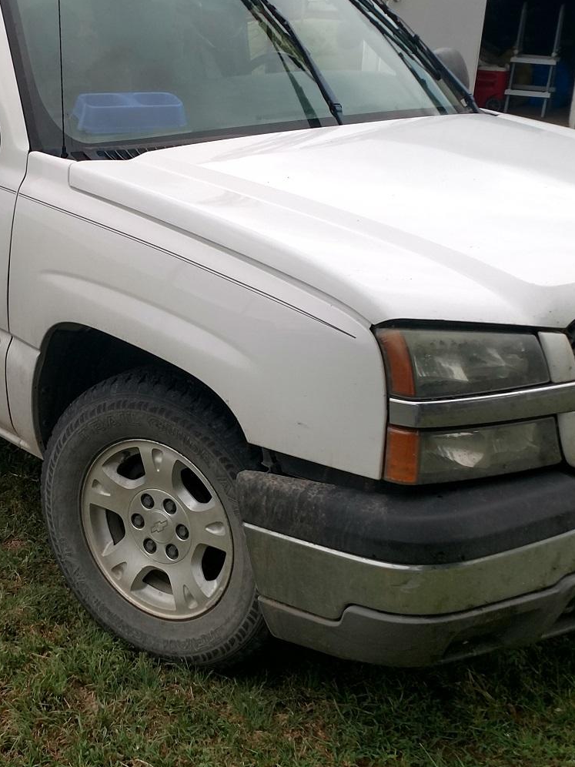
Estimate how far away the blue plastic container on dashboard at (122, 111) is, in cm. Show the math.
Edges: (72, 114), (186, 114)
Real size: about 31.8 cm
Size in the image = 186 - 72 = 114 px
Focal length: about 1220 px
Depth = focal length * real size / size in the image = 1220 * 31.8 / 114 = 340.3 cm
